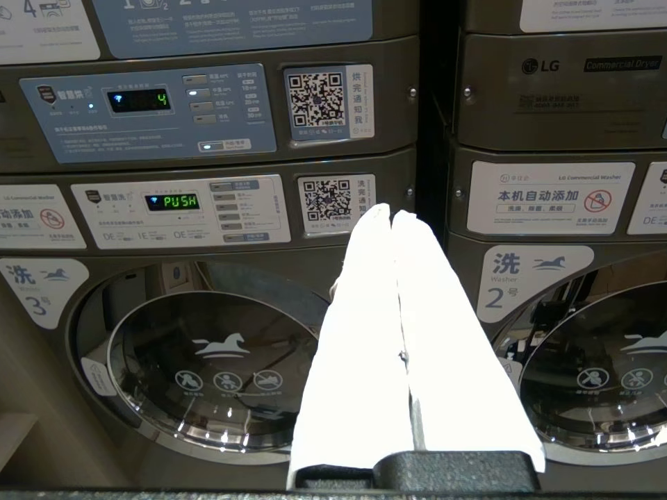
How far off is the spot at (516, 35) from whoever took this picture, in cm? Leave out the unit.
47.0

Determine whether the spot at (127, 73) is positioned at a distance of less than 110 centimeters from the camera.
yes

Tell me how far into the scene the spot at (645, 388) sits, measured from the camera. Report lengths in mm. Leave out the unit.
787

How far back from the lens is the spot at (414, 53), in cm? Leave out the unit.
51.5

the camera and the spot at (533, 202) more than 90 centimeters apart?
no

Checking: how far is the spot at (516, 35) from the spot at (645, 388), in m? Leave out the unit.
0.675

